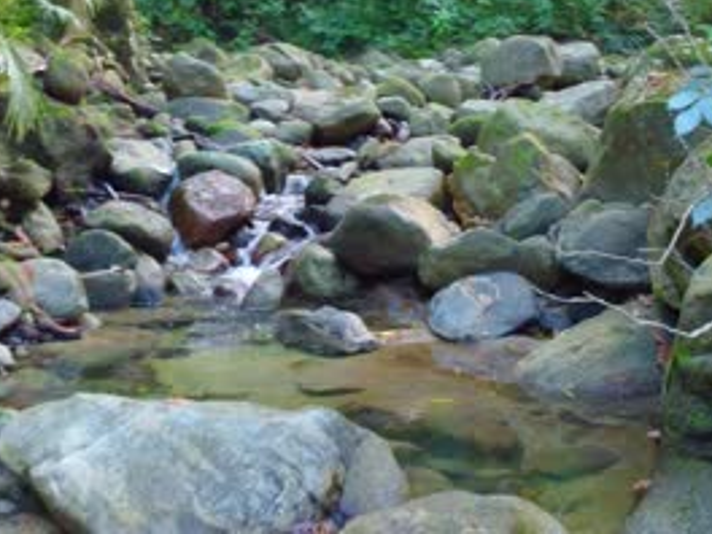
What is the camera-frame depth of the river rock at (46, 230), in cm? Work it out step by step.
Edge pixels: (30, 208), (59, 251)
Real span parallel to the image plane ≈ 30.3 cm
Span in pixels = sqrt((59 - 30)^2 + (251 - 208)^2) = 52 px
Focal length ≈ 1140 px
Distance from the camera = focal length * real span / span in pixels = 1140 * 30.3 / 52 = 664.3 cm
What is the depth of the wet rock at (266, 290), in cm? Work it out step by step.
Edge pixels: (244, 296), (284, 296)
Real span parallel to the image plane ≈ 22.4 cm
Span in pixels = 284 - 244 = 40 px
Distance from the camera = focal length * real span / span in pixels = 1140 * 22.4 / 40 = 638.4 cm
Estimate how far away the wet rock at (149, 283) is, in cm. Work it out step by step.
Edge pixels: (148, 254), (149, 306)
Real span parallel to the image plane ≈ 29.4 cm
Span in pixels = sqrt((149 - 148)^2 + (306 - 254)^2) = 52 px
Distance from the camera = focal length * real span / span in pixels = 1140 * 29.4 / 52 = 644.5 cm
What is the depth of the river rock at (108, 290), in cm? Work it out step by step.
Edge pixels: (81, 280), (135, 280)
Real span parallel to the image plane ≈ 29.7 cm
Span in pixels = 135 - 81 = 54 px
Distance from the camera = focal length * real span / span in pixels = 1140 * 29.7 / 54 = 627.0 cm
